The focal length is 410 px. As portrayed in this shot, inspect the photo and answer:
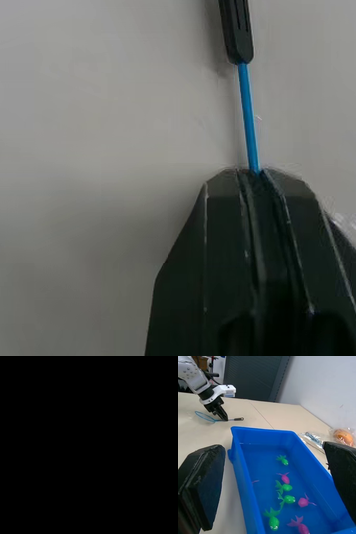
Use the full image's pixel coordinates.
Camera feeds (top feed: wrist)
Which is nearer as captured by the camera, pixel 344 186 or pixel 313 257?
pixel 313 257

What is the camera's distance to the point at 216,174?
9.0cm

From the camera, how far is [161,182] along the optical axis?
0.098m

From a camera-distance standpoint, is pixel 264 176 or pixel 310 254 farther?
pixel 264 176

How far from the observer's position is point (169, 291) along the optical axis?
61 mm

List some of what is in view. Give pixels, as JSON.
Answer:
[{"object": "net", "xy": [246, 127]}]

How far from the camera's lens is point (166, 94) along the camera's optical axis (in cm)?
10.2

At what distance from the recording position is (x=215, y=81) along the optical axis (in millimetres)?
101

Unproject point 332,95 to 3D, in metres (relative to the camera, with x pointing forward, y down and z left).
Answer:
(0.100, -0.021, -0.039)

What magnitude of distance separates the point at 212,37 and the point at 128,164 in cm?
3.8

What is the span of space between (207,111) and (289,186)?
0.032 m

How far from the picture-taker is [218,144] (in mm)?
99

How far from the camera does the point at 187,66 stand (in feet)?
0.335

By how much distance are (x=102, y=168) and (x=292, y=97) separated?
50 mm

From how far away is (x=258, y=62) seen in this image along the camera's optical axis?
103 mm

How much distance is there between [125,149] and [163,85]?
1.8 cm

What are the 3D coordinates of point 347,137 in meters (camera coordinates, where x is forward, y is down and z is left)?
(0.099, -0.010, -0.043)
